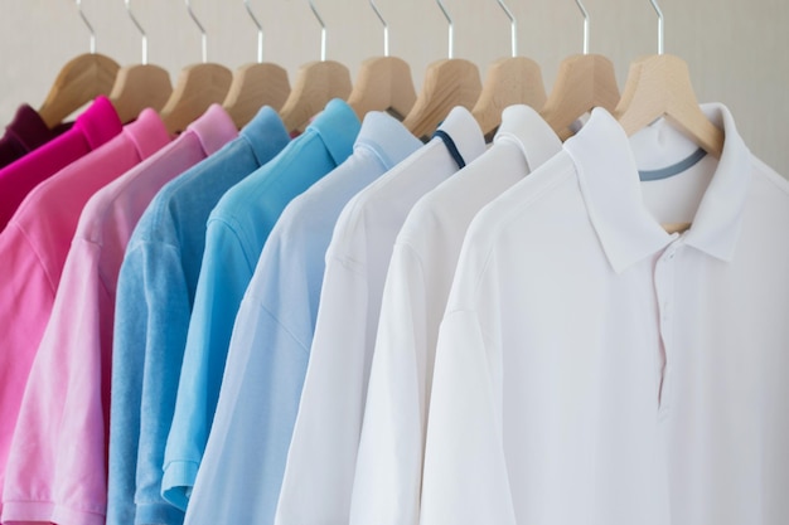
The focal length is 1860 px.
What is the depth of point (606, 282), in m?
1.75
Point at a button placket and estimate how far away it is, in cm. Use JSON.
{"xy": [666, 319], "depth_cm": 176.5}
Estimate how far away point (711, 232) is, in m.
1.78
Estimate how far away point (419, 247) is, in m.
1.71
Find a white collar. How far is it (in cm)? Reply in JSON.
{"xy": [628, 204], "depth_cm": 174.7}
